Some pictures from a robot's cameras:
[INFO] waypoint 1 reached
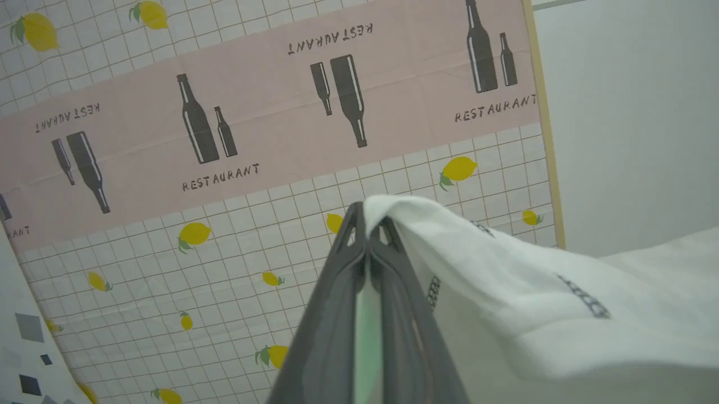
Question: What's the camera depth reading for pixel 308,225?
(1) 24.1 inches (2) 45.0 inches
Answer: (1) 24.1 inches

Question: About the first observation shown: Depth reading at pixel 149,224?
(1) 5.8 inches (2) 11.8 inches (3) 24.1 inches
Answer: (3) 24.1 inches

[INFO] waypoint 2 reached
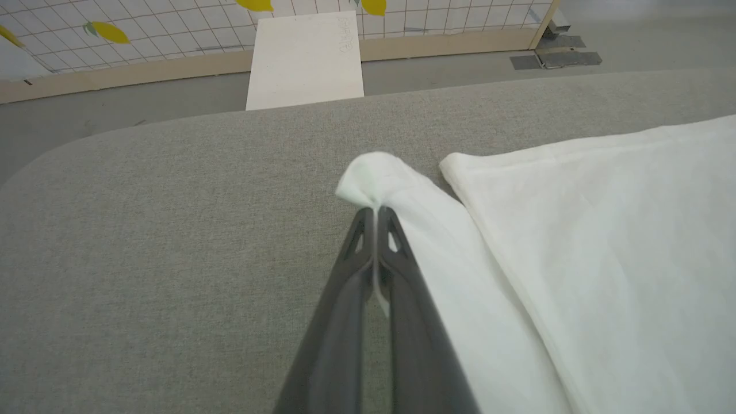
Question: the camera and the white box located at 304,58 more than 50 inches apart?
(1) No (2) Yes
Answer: (1) No

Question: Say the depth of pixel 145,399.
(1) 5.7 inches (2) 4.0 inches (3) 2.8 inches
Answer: (1) 5.7 inches

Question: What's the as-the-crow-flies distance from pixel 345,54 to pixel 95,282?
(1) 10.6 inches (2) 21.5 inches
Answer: (2) 21.5 inches

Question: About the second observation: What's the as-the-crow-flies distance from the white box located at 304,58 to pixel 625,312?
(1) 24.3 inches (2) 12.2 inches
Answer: (1) 24.3 inches

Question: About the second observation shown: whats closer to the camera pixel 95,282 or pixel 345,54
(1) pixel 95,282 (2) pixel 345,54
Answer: (1) pixel 95,282

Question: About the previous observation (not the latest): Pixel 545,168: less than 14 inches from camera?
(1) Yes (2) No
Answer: (2) No

